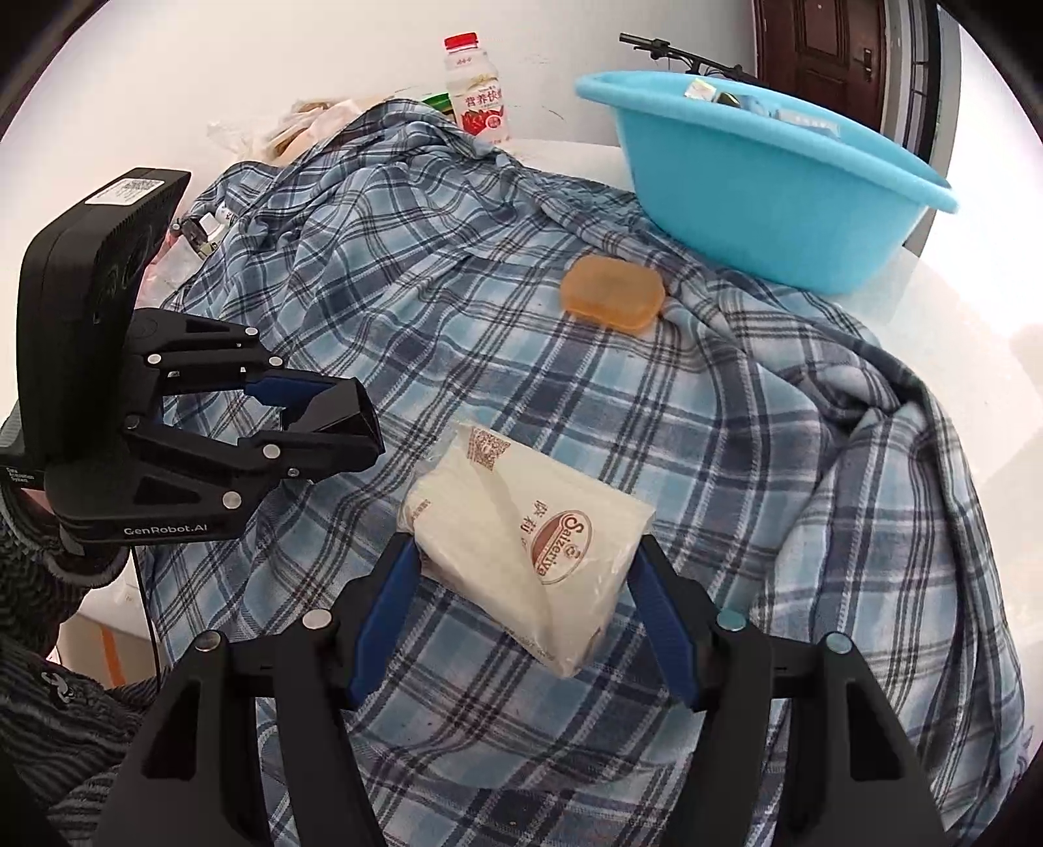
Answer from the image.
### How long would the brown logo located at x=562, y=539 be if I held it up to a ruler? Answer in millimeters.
It's about 21 mm long.

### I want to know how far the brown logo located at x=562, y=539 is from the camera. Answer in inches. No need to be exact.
4 in or so.

